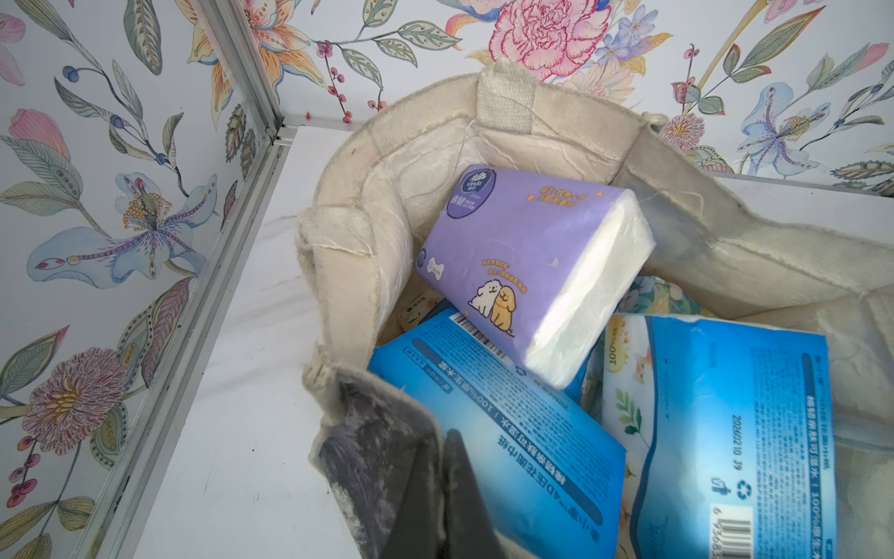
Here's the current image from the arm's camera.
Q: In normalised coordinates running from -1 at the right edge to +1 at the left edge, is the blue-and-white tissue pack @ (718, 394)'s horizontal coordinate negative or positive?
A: negative
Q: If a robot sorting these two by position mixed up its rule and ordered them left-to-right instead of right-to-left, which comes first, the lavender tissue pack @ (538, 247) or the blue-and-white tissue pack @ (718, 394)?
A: the lavender tissue pack
